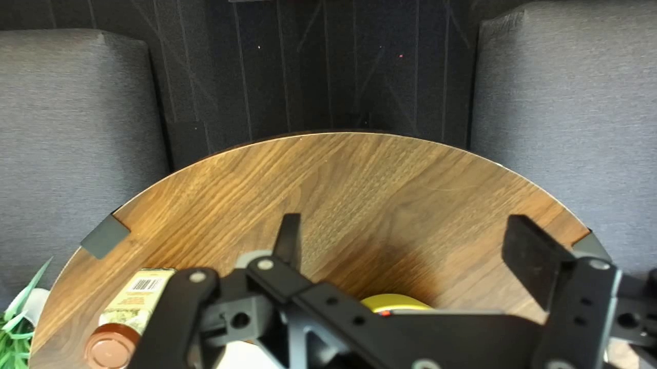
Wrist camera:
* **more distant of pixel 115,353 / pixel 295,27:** pixel 295,27
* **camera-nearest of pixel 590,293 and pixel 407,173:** pixel 590,293
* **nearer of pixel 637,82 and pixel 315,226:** pixel 315,226
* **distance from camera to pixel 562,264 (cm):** 12
